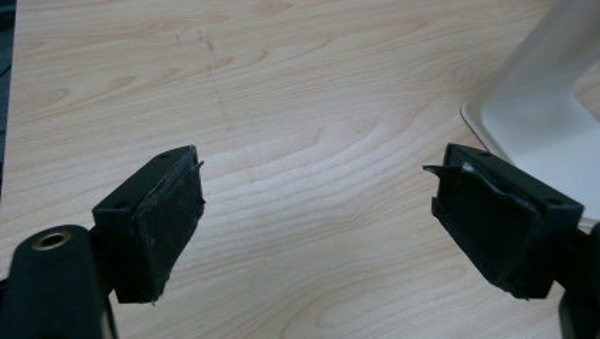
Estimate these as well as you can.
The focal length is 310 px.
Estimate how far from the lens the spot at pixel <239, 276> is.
19 centimeters
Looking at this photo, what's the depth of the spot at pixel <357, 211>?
22 centimeters
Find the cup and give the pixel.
not found
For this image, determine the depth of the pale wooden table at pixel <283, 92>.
26 centimeters
